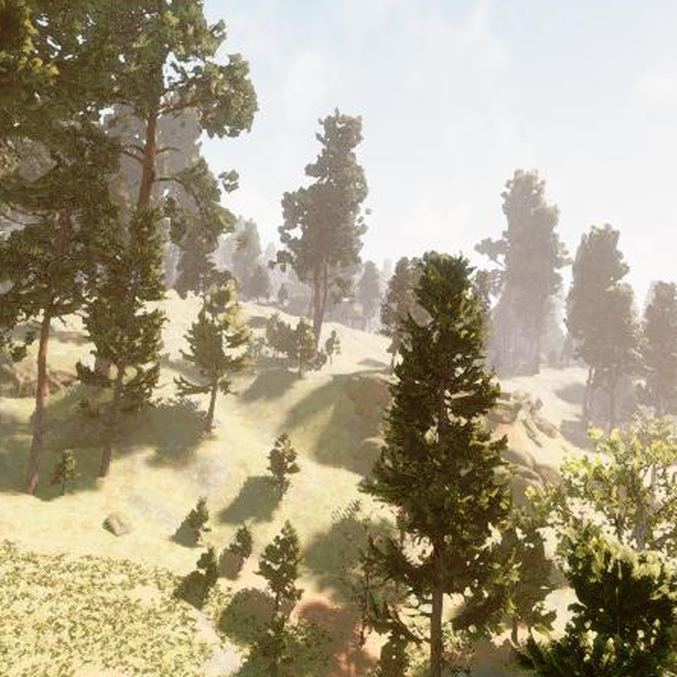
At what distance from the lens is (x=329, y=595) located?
1458 inches

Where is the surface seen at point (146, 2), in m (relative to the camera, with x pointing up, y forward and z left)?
(31.28, 42.14, 17.85)

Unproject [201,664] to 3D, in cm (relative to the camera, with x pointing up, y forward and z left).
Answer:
(-1764, 2777, 756)

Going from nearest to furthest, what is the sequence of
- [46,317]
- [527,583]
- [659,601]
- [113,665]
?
1. [659,601]
2. [113,665]
3. [527,583]
4. [46,317]

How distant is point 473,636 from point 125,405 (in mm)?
38005

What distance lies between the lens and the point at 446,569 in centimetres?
2616

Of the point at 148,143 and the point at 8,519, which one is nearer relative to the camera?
the point at 8,519

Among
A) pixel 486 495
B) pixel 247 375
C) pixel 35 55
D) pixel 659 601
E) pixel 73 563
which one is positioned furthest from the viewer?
pixel 247 375

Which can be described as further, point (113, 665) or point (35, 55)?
point (35, 55)

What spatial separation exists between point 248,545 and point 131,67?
38411 millimetres

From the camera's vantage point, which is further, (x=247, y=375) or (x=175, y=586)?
(x=247, y=375)

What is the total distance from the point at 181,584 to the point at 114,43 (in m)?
43.9

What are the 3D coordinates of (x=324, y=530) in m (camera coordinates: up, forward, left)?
(-16.29, 43.30, 1.30)

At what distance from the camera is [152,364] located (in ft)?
210

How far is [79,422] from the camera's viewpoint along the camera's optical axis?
1844 inches

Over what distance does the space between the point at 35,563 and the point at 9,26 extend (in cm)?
3604

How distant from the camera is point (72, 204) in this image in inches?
1549

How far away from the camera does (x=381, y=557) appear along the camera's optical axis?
2557 centimetres

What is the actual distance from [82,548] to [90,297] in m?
20.3

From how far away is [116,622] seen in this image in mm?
28749

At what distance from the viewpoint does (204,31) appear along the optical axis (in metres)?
41.6

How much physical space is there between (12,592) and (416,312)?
58.8 m

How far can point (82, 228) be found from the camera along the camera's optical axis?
1541 inches
